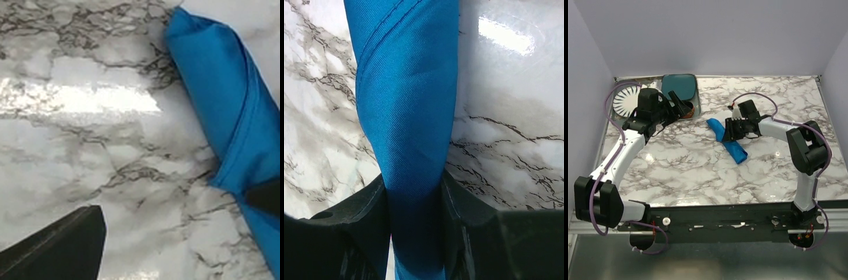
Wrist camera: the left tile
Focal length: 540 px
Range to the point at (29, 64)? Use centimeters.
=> 32.7cm.
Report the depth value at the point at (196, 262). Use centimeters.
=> 38.2cm.
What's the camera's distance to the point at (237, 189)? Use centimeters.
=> 37.8cm.
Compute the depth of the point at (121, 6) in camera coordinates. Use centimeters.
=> 35.3cm.
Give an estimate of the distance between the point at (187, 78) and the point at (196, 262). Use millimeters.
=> 129mm.
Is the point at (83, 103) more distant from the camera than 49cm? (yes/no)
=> No.
